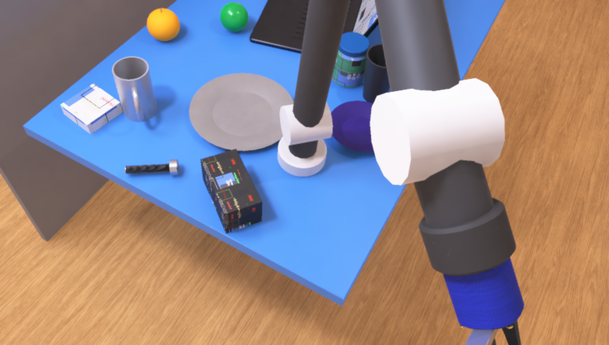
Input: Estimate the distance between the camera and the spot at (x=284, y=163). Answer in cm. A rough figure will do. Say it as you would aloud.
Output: One hundred centimetres
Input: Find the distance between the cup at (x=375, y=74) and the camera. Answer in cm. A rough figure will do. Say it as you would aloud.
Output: One hundred seven centimetres
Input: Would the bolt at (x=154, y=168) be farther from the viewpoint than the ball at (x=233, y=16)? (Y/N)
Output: N
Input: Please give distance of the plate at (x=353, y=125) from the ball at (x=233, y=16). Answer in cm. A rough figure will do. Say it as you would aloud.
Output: Thirty-eight centimetres
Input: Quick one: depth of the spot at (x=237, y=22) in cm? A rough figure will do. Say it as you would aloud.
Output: One hundred twenty-one centimetres
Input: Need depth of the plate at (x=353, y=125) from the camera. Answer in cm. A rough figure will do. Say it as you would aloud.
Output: One hundred ten centimetres
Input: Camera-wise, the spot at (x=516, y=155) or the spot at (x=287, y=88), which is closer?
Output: The spot at (x=287, y=88)
